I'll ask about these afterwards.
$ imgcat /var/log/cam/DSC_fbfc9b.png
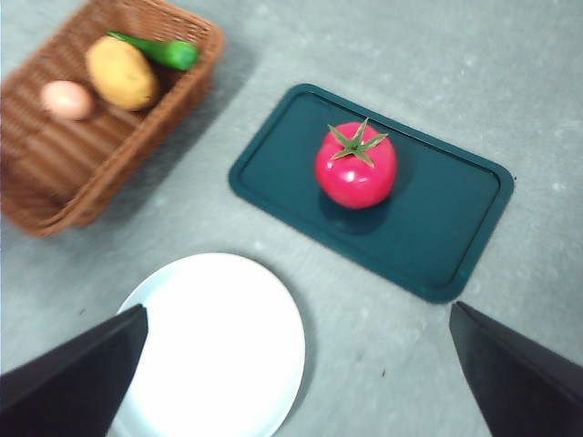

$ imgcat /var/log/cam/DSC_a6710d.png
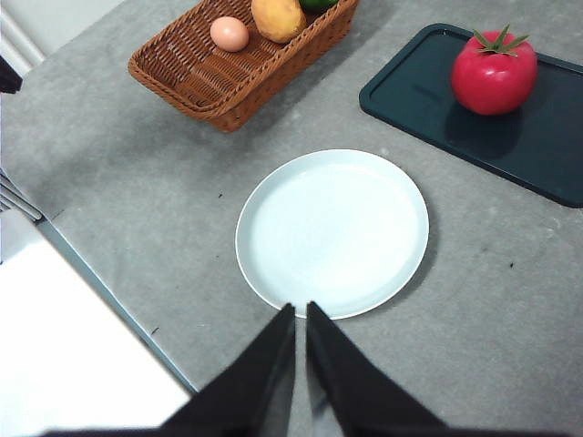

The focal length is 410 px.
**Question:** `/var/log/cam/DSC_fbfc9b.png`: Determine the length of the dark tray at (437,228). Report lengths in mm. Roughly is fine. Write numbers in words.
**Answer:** Two hundred sixty-seven millimetres

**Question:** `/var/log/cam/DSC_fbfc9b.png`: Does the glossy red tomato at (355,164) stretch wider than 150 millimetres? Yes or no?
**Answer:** No

